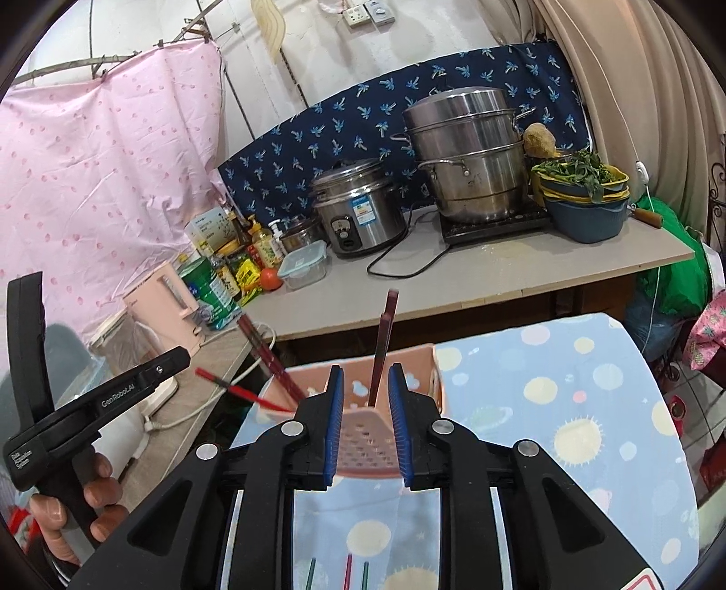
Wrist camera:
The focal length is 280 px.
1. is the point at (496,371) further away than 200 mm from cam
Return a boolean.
true
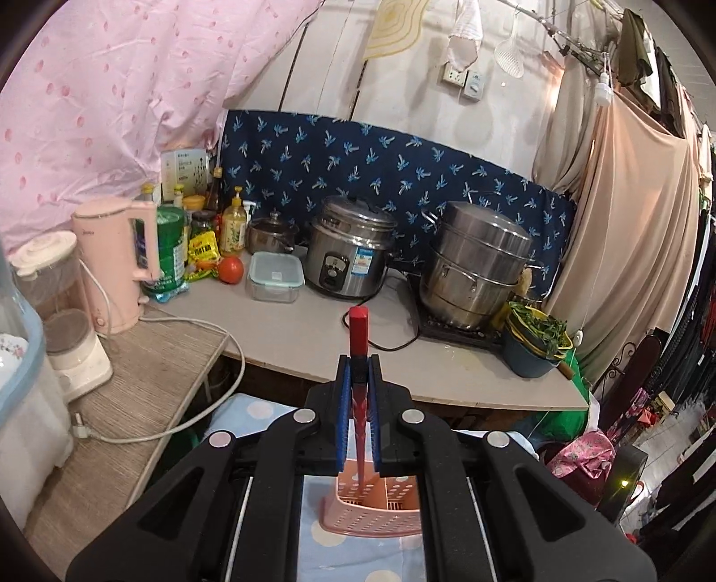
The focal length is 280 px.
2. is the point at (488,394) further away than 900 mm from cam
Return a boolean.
false
